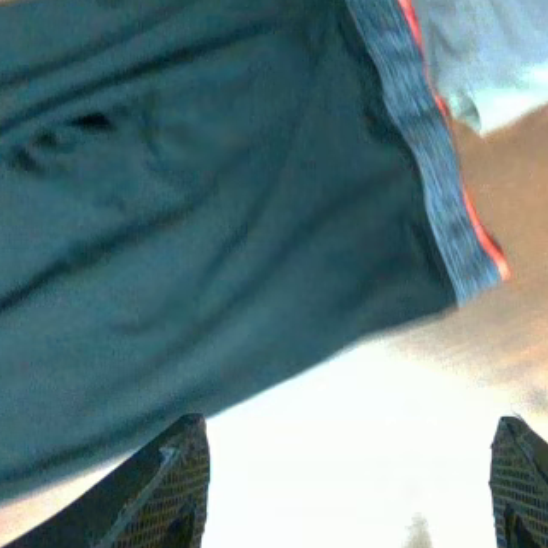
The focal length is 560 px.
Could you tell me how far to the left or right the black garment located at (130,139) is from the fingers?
15.0 centimetres left.
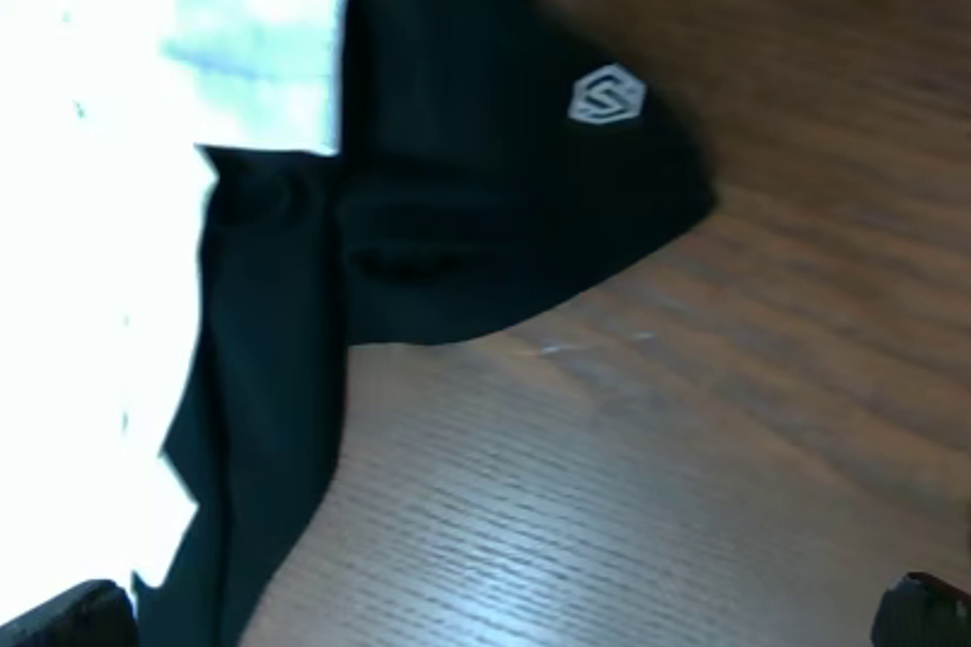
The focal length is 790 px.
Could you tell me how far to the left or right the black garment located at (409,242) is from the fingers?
2.7 centimetres left.
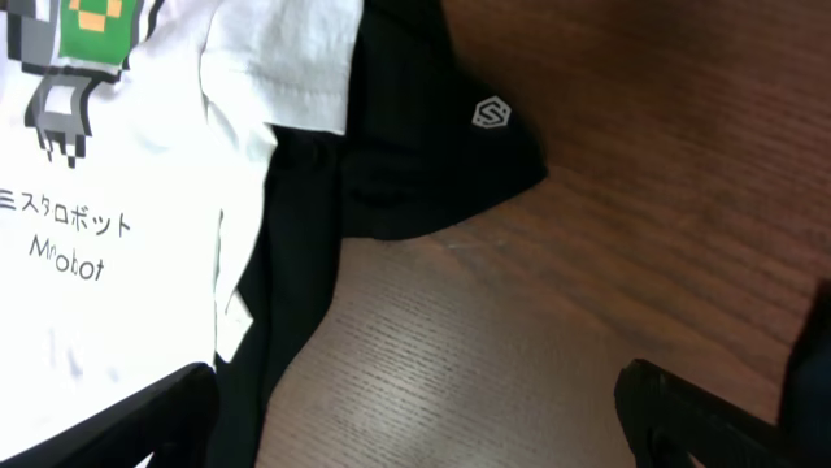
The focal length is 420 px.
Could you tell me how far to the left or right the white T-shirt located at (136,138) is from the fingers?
14.7 centimetres left.
